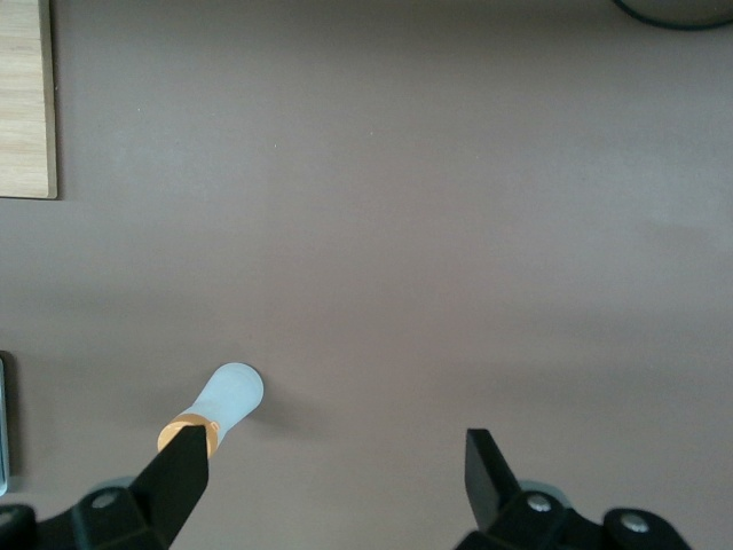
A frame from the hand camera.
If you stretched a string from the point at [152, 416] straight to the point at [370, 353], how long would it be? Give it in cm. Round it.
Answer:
31 cm or so.
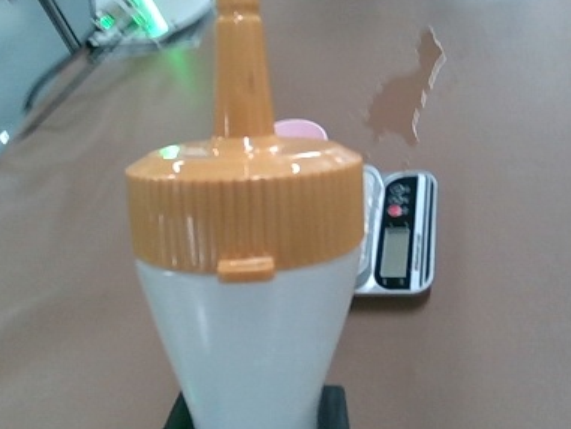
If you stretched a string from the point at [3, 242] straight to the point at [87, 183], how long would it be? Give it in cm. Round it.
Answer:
12 cm or so.
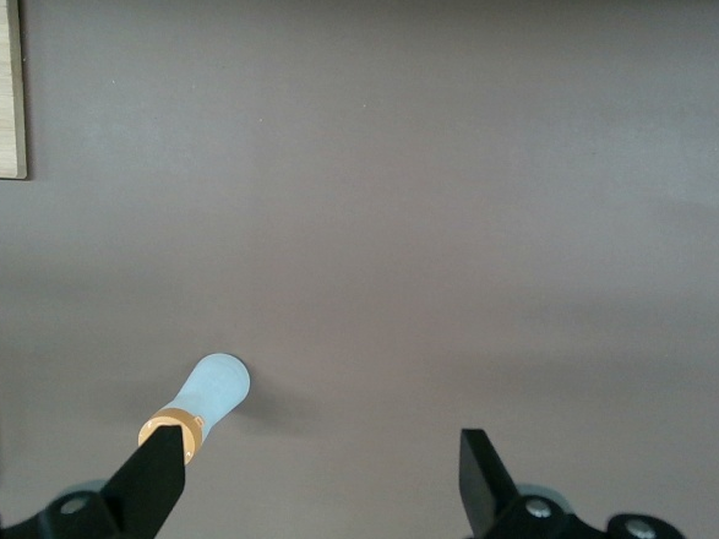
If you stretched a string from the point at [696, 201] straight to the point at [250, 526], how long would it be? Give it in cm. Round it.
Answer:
67 cm or so.
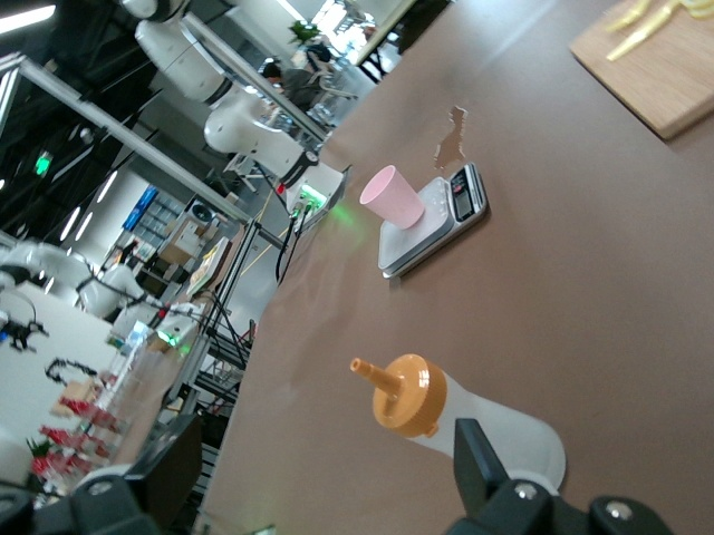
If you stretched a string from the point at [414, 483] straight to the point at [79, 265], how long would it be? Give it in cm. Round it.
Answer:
165 cm or so.
